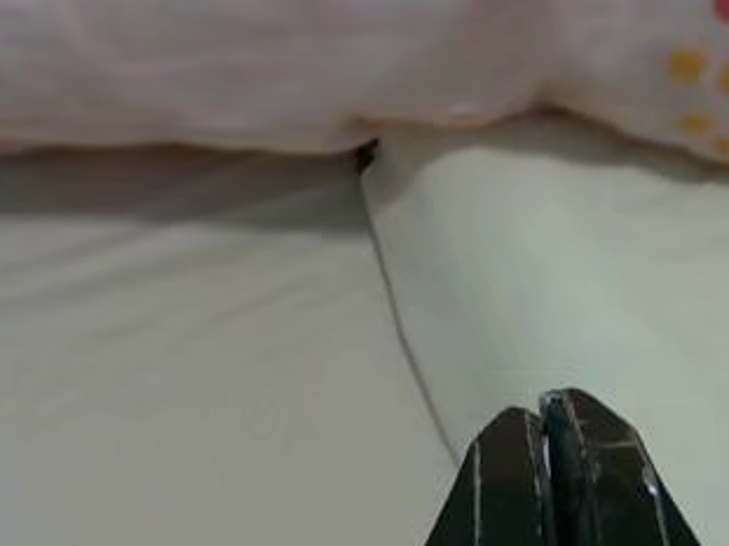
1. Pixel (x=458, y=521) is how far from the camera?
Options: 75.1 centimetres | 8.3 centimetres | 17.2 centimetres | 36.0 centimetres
8.3 centimetres
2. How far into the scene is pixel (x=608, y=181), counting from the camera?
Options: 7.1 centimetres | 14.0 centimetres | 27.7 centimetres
27.7 centimetres
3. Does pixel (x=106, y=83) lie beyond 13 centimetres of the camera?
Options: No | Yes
Yes
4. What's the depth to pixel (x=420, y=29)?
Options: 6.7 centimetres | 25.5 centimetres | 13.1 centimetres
25.5 centimetres
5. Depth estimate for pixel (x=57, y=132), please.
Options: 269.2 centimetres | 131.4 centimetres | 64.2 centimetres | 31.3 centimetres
31.3 centimetres
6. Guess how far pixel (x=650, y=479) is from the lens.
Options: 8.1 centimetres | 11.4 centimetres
8.1 centimetres
